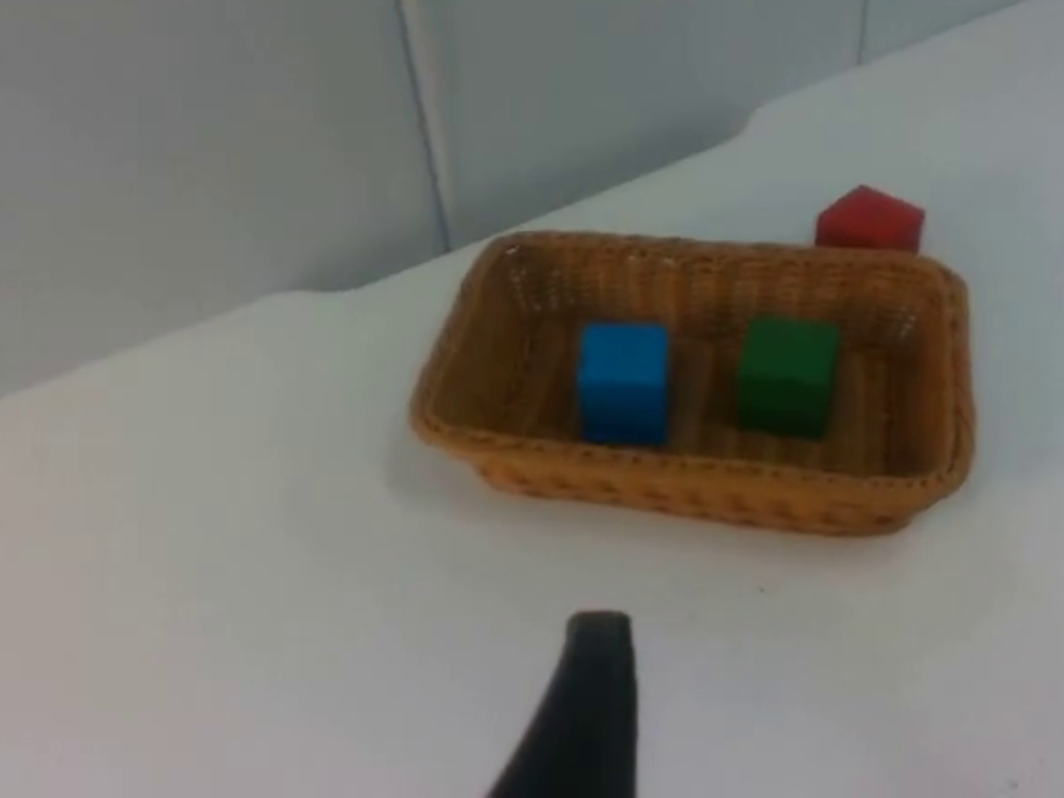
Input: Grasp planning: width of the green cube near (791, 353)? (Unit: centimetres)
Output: 5.0 cm
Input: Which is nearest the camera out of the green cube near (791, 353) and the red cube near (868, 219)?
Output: The green cube
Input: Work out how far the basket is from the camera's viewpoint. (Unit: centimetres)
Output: 67.5 cm
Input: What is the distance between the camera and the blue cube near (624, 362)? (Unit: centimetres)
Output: 62.5 cm
